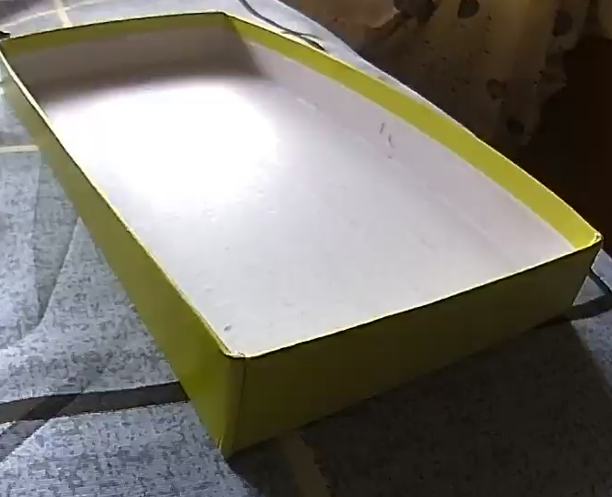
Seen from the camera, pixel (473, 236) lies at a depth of 22.7 centimeters.
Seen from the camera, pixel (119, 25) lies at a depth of 32.2 centimeters.
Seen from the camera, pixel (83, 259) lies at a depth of 17.6 centimeters.
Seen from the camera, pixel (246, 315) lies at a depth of 16.5 centimeters.
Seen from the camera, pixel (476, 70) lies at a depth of 90.7 centimeters.
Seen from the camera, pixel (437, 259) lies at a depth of 20.8 centimeters.
